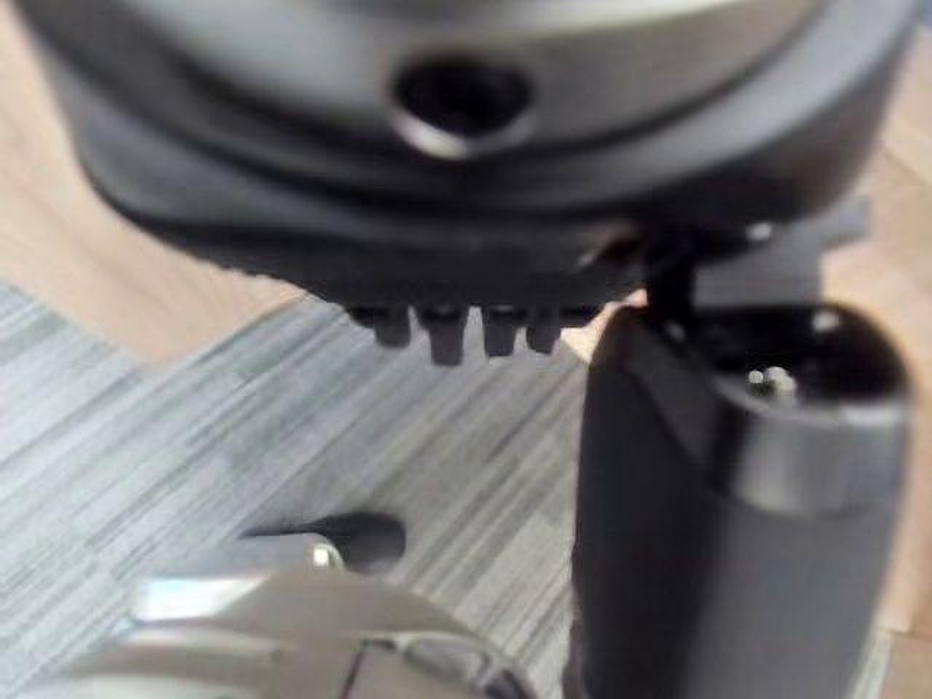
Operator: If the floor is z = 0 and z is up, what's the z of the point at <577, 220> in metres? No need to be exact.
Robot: 0.53 m.
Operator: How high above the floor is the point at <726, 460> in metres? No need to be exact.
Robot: 0.52 m.
